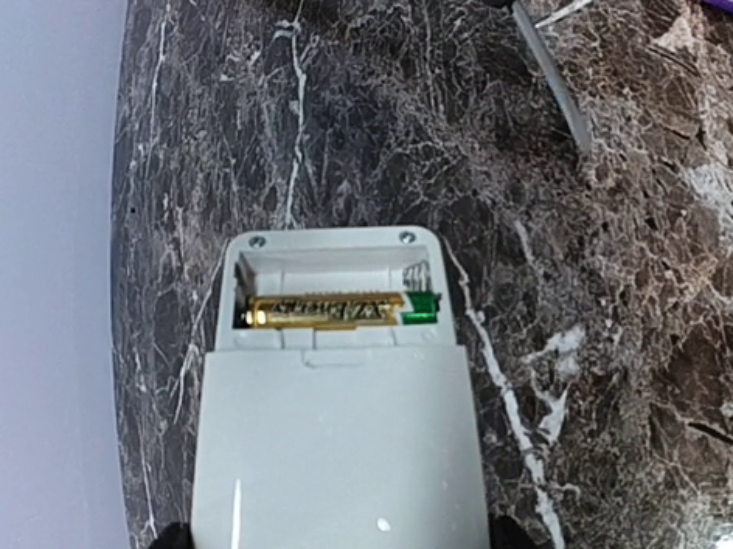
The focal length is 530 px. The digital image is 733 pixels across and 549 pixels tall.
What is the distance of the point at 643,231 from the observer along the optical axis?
16.4cm

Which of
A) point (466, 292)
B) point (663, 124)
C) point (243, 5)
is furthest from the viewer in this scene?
point (243, 5)

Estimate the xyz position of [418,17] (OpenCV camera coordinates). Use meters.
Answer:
(0.027, -0.126, 0.241)

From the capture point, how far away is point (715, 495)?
137 mm

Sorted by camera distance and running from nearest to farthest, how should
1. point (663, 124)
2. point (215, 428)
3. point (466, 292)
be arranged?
1. point (215, 428)
2. point (663, 124)
3. point (466, 292)

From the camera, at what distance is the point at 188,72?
17.25 inches

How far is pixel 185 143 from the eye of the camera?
425 mm

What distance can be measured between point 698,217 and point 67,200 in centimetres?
63.6

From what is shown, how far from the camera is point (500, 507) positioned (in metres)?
0.20

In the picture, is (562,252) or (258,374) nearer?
(258,374)

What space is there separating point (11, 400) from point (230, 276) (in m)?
0.52

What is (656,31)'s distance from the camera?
0.16 m

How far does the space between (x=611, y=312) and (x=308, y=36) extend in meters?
0.24

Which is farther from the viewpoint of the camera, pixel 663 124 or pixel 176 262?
pixel 176 262

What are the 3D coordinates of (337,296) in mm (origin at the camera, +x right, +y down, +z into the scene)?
(-6, 5, 117)

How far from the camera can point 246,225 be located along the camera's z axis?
34.3 centimetres

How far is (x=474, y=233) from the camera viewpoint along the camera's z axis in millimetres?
215

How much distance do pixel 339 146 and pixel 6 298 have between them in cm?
45.6

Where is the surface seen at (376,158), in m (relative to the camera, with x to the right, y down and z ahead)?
(0.005, -0.057, 0.258)

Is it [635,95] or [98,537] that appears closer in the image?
[635,95]

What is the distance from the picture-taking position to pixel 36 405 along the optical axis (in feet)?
1.64

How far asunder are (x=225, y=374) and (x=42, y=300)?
1.796 ft

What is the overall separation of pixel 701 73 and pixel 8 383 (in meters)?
0.63
